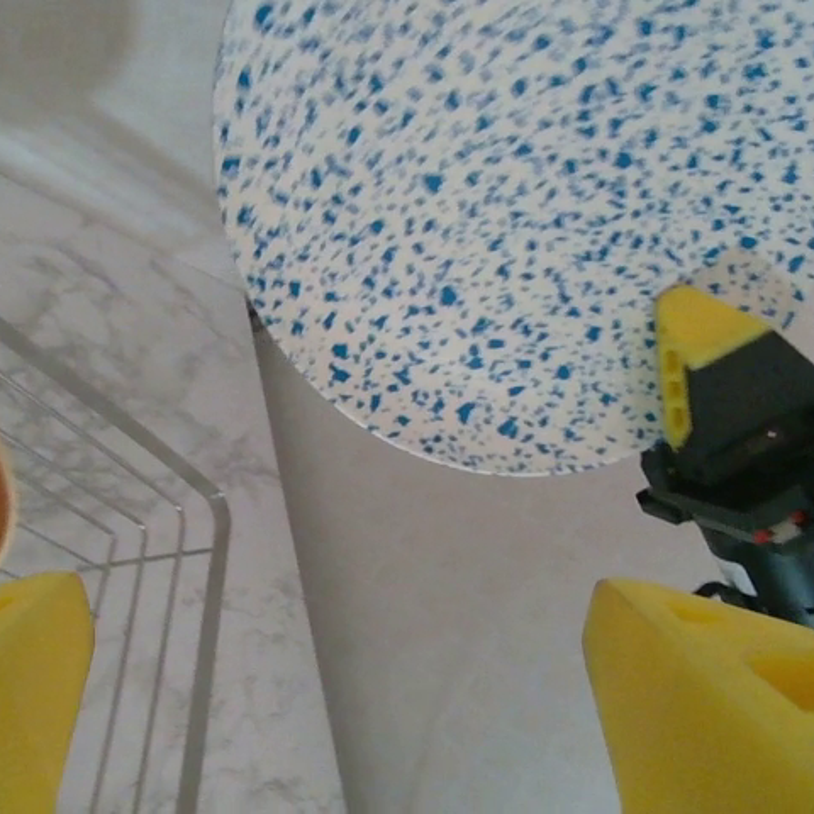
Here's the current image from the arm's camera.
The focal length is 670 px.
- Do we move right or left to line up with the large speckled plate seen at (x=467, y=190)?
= right
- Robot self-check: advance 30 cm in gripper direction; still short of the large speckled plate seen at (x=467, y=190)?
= no
